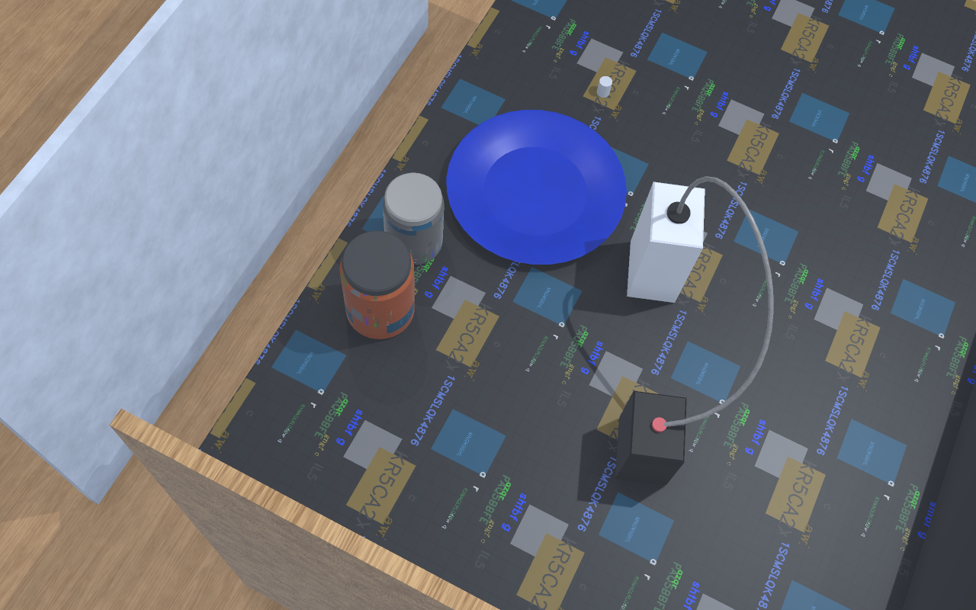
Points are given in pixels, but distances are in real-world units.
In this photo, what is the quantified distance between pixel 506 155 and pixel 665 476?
0.512 meters

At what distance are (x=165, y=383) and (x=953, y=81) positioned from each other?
1439 mm

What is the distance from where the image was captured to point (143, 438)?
1032 mm

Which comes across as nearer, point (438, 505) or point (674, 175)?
point (438, 505)

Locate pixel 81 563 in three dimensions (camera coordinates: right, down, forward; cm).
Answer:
(-72.5, 46.0, 184.5)

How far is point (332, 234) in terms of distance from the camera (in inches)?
84.88

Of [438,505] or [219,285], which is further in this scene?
[219,285]

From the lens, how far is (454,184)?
1.433 meters

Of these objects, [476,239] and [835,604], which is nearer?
[835,604]

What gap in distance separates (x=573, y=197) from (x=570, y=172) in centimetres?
4.0

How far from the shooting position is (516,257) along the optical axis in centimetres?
139.0

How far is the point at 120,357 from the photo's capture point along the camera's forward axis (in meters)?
1.706

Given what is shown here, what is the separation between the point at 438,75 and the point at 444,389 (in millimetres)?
1198

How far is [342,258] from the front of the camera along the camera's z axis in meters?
1.237

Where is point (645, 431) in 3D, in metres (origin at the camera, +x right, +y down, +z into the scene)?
(0.183, 0.148, 1.207)

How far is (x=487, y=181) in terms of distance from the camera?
1455 millimetres

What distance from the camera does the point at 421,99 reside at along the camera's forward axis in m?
2.314
